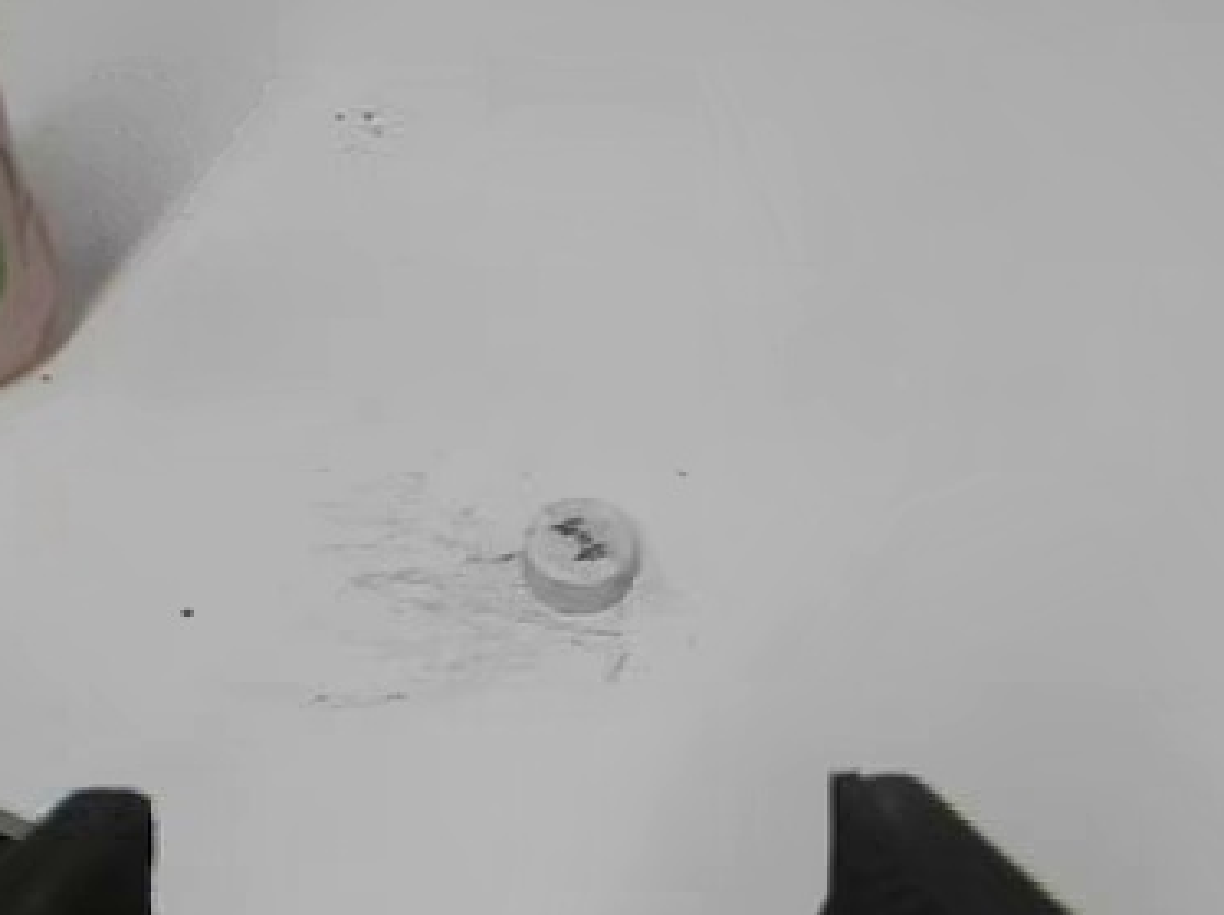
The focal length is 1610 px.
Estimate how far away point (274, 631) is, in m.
0.41
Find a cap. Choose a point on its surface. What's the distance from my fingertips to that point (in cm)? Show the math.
Where the fingertips would meet: pixel (501, 906), depth ~ 12.1 cm
Cap: pixel (582, 552), depth ~ 41.1 cm
Forward = object depth - fingertip depth = 41.1 - 12.1 = 29.0 cm
Right of the fingertips ~ 1.8 cm
Down from the fingertips ~ -2.9 cm
Straight-line distance = sqrt(forward**2 + right**2 + down**2) = sqrt(29.0**2 + 1.8**2 + (-2.9)**2) = 29.2 cm
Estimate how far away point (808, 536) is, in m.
0.43
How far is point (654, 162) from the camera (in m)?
0.51
